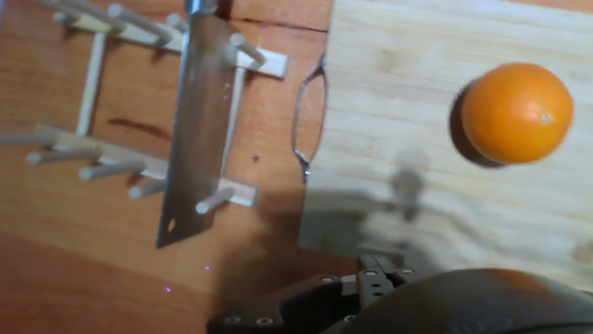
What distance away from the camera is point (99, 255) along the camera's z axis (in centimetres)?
41.6

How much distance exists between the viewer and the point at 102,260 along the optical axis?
16.41 inches

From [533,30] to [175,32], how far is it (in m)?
0.311

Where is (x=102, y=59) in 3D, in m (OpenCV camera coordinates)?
(-0.189, -0.103, 0.397)

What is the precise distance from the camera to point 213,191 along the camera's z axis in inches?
14.93

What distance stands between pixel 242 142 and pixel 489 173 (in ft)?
0.738

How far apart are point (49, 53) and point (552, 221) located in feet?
1.600

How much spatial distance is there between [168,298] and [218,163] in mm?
149

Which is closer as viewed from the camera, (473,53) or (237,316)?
(237,316)

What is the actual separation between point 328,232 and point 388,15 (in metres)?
0.199

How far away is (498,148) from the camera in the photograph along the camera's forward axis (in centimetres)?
31.1

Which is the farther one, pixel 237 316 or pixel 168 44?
pixel 168 44

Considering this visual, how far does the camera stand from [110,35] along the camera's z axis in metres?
0.391

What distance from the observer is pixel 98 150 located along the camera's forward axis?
38.4 centimetres

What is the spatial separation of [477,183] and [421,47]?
0.128 metres

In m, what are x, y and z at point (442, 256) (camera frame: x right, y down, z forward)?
(0.127, 0.080, 0.382)

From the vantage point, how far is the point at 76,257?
0.418 metres

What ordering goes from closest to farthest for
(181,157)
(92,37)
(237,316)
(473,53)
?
(237,316) → (181,157) → (473,53) → (92,37)

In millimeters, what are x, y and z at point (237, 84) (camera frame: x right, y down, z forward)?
(-59, -76, 380)

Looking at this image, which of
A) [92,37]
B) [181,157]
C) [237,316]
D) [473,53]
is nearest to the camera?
[237,316]

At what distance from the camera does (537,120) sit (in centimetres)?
28.9

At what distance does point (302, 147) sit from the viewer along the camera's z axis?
1.290 feet
